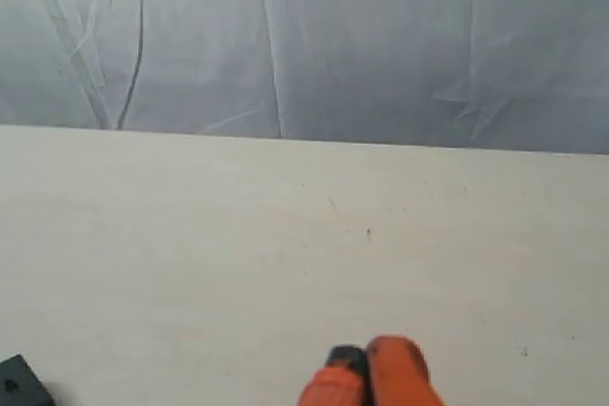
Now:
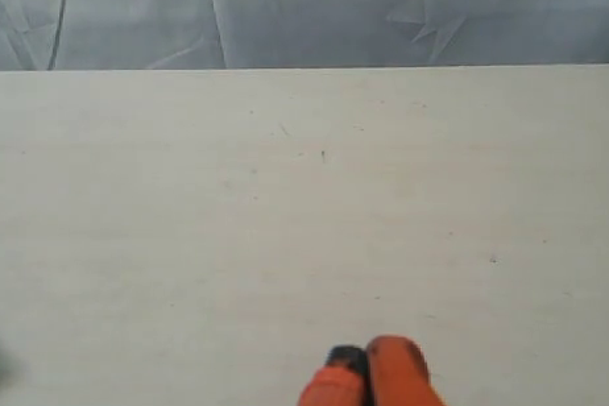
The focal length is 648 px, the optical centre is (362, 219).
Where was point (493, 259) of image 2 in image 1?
[520, 352]
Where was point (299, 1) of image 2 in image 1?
[353, 76]
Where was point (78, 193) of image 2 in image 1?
[146, 255]
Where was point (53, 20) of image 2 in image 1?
[127, 78]
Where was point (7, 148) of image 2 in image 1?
[83, 206]
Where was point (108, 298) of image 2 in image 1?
[170, 363]
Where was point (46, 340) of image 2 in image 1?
[115, 400]
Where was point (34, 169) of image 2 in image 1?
[108, 229]
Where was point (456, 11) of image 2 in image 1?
[500, 93]
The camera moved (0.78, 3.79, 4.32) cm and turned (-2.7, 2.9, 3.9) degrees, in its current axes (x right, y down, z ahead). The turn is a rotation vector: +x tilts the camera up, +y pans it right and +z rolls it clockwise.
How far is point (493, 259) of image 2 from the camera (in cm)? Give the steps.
Match in image 1: (520, 352)
Lens distortion: small
Without the rotation = (520, 352) rotated by (2.7, -2.9, -3.9) degrees = (492, 309)
Parallax in y = 309 - 259 = 50 px
Pixels from centre = 309 - 219 = 90 px
Depth = (focal length * move down - pixels from centre * move ahead) / parallax = (648 * 3.79 - 90 * 4.32) / 50 = (2455.92 - 388.8) / 50 = 2067.12 / 50 = 41.3 cm
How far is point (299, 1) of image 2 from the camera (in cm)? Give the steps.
Match in image 1: (353, 76)
Lens distortion: small
Without the rotation = (353, 76) rotated by (2.7, -2.9, -3.9) degrees = (309, 45)
Parallax in y = 45 - 1 = 44 px
Pixels from centre = 45 - 219 = -174 px
Depth = (focal length * move down - pixels from centre * move ahead) / parallax = (648 * 3.79 - (-174) * 4.32) / 44 = (2455.92 - (-751.68)) / 44 = 3207.6 / 44 = 72.9 cm
